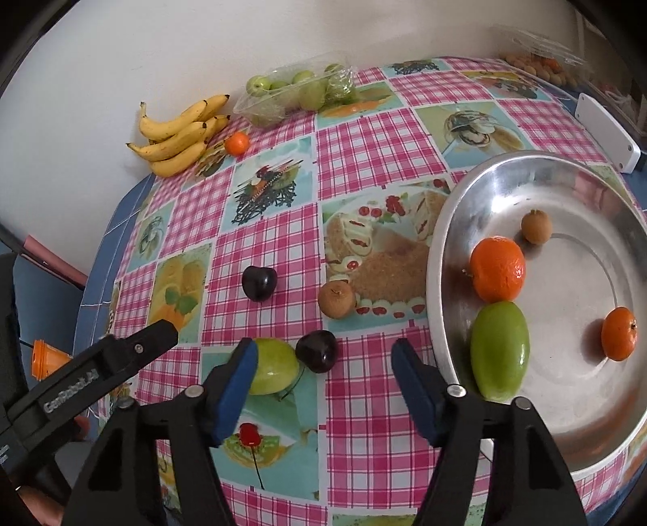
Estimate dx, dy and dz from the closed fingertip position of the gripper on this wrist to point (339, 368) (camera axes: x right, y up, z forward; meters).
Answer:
(0.011, -0.024, 0.029)

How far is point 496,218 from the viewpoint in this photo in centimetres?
14.9

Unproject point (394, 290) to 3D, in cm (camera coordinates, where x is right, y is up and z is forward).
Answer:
(5.0, -0.8, 16.6)

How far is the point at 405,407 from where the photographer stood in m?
0.132

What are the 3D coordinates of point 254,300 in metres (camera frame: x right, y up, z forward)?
(-0.054, -0.017, 0.192)

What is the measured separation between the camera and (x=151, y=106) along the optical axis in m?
0.339

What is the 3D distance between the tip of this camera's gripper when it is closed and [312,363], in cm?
2.7

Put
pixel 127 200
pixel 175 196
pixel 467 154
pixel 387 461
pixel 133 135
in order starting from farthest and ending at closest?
pixel 127 200
pixel 133 135
pixel 175 196
pixel 467 154
pixel 387 461

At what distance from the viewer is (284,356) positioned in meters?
0.146

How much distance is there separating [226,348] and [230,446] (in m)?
0.087

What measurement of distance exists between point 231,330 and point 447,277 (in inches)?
6.87

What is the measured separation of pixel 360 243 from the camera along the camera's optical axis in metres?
0.191

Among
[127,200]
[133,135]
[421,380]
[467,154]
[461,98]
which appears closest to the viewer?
[421,380]

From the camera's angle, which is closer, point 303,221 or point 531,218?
point 531,218

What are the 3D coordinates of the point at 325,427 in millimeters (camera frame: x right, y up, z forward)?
(2, -99, 144)

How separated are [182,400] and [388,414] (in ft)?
0.393

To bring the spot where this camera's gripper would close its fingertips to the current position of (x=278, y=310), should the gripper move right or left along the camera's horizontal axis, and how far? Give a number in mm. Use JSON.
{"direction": "left", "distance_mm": 36}

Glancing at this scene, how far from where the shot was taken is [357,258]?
18.7 centimetres

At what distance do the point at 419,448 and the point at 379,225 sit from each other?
0.537 ft

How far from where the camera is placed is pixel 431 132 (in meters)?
0.211

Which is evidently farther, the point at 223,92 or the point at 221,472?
the point at 223,92

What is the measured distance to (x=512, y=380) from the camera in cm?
9.2

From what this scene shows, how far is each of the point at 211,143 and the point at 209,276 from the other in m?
0.330

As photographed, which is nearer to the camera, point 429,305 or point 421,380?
point 421,380

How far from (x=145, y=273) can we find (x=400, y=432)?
372 mm

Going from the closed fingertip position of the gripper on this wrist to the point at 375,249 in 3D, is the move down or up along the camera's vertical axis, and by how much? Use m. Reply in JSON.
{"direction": "up", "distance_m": 0.059}

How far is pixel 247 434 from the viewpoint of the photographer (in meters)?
0.158
